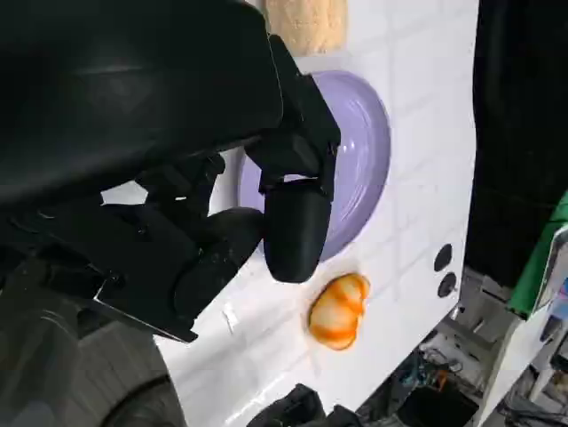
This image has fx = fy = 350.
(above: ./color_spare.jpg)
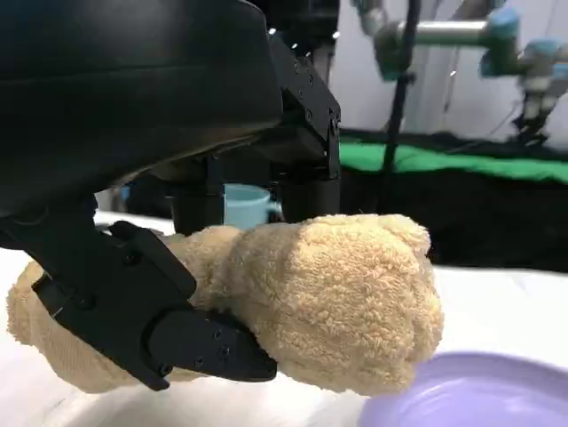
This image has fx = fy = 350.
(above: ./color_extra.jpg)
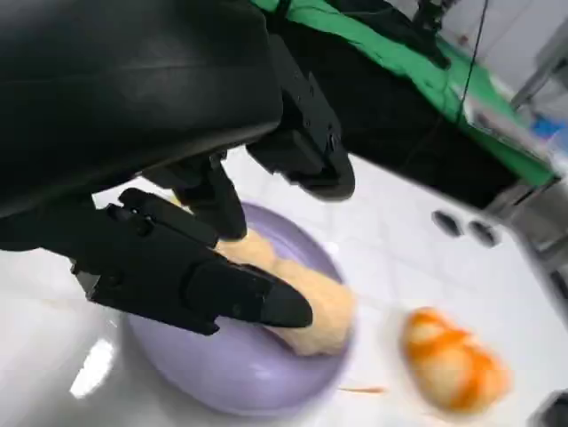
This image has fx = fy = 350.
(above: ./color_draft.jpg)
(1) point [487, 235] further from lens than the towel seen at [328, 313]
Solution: Yes
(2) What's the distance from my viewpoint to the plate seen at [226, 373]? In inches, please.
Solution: 9.9 inches
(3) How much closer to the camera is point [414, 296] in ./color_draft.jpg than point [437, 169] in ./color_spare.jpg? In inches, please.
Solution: 4.4 inches
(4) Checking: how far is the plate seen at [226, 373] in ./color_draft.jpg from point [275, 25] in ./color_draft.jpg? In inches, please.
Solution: 28.2 inches
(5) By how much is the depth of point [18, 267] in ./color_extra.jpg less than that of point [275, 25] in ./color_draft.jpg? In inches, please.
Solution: 13.8 inches
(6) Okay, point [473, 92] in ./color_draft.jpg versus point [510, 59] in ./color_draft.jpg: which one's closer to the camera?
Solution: Point [473, 92] in ./color_draft.jpg
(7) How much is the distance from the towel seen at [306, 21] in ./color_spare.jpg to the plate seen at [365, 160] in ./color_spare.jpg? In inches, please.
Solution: 7.2 inches
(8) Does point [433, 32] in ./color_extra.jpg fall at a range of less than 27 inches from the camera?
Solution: No
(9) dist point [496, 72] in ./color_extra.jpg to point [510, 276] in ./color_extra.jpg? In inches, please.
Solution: 35.1 inches
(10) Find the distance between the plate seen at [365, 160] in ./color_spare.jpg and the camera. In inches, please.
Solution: 15.6 inches
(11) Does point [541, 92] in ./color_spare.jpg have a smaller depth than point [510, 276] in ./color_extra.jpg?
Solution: No
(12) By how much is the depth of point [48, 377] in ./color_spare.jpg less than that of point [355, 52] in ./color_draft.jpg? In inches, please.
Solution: 14.2 inches
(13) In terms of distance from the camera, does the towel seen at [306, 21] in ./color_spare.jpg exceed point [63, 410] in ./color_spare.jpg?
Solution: No
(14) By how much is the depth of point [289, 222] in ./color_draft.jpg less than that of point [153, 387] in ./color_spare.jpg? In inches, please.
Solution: 36.2 inches
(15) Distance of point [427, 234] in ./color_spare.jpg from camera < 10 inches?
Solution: No
